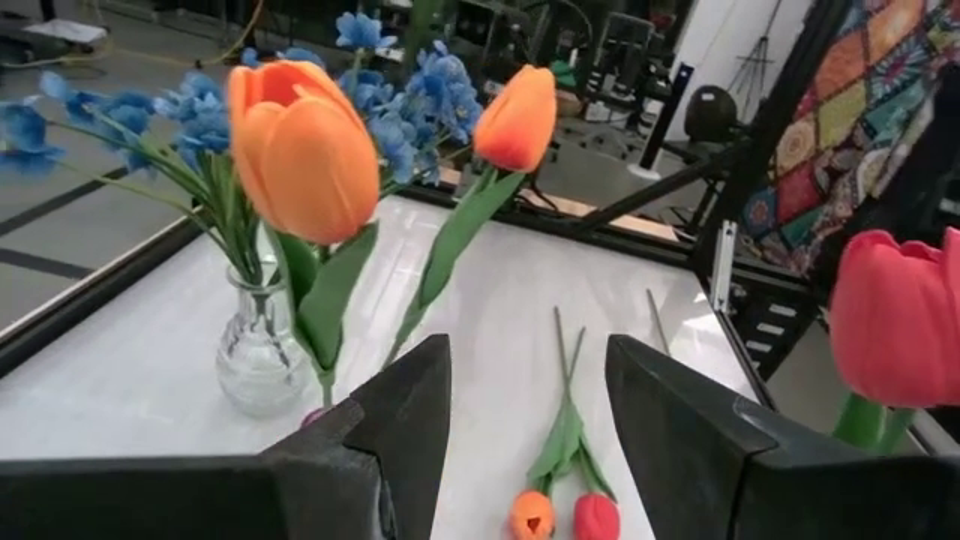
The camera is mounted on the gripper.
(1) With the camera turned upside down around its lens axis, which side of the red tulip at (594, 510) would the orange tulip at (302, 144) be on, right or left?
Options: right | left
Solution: right
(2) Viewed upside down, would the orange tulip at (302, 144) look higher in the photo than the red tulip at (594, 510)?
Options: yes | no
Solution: no
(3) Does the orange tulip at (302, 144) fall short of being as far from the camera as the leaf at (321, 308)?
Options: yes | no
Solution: yes
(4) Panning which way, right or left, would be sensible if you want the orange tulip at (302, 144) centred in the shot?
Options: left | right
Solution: left
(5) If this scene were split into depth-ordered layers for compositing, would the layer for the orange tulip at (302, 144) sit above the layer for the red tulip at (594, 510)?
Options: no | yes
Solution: yes
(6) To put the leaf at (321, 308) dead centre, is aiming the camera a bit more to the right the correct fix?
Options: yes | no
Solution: no
